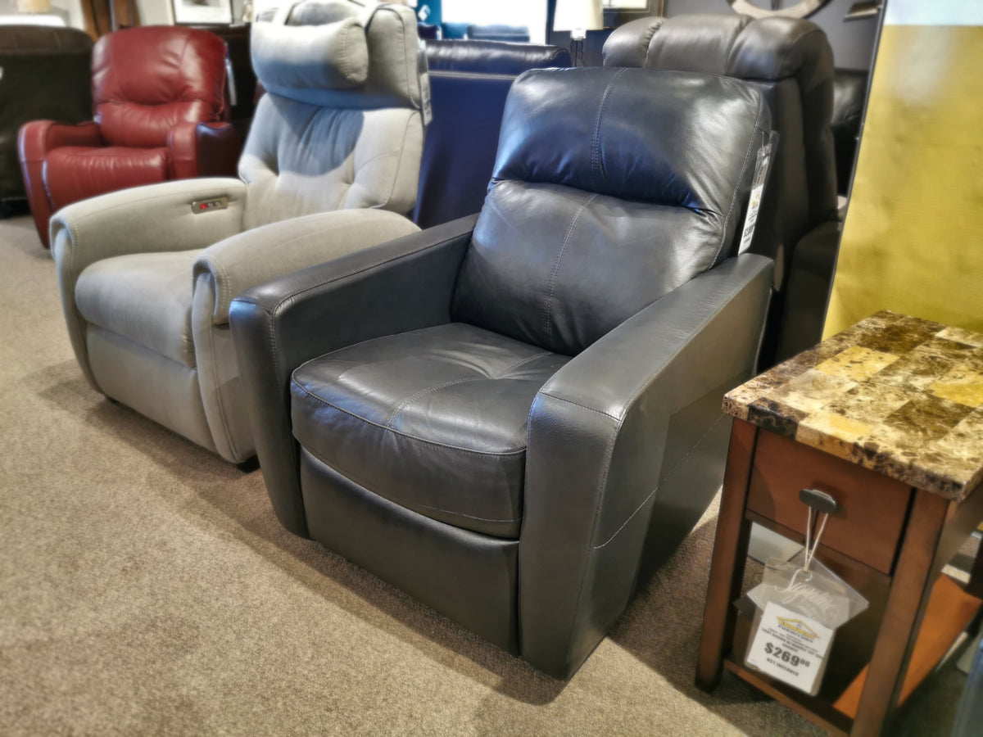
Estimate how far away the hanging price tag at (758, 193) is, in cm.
149.2
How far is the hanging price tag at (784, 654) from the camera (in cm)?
104.2
